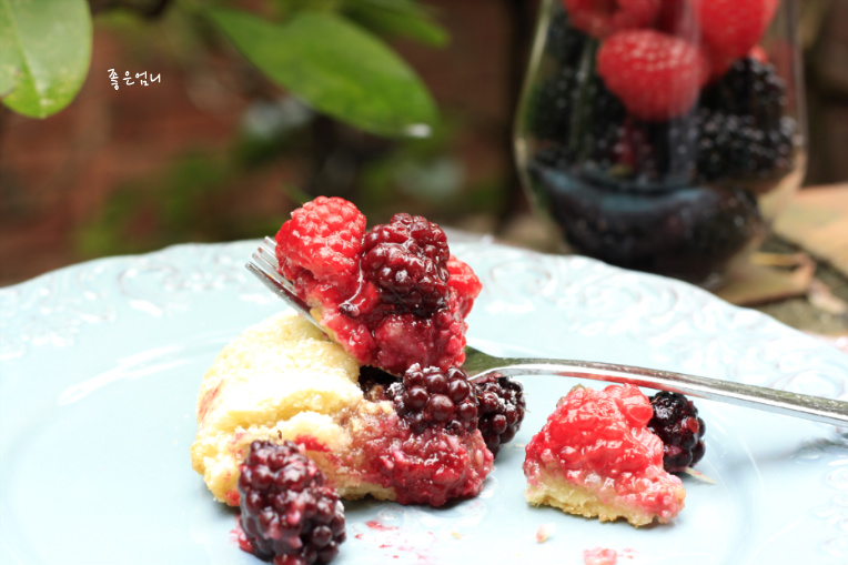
Relative to the camera, the blurred green leaf near (334, 69) sits at a depth of 48 cm.
distance from the blurred green leaf near (334, 69) to point (168, 229) is roughly 17 cm
Out of the golden pastry crust near (322, 421) and point (168, 229), closest to the camera is the golden pastry crust near (322, 421).
Measured from the camera, the piece of pastry with raspberry near (603, 460) is 31 cm away.
Checking point (713, 263) against point (624, 422), the one with less depth is point (624, 422).
